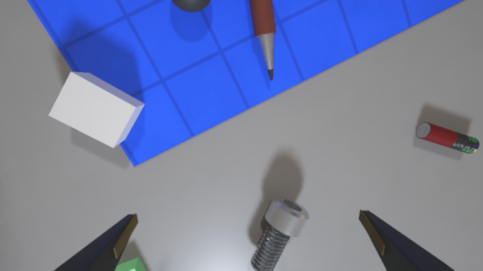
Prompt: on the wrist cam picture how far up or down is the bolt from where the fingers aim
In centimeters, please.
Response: 7.4 centimetres down

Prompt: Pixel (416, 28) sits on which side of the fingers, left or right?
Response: right

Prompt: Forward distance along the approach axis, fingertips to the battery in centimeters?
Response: roughly 11.0 centimetres

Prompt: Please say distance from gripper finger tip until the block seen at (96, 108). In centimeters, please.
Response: roughly 11.6 centimetres

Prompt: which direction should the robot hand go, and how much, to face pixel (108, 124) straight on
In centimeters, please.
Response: 8.6 centimetres left, 1.8 centimetres up

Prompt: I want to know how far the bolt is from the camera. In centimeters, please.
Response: roughly 19.9 centimetres

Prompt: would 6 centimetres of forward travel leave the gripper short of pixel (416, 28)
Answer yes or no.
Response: yes

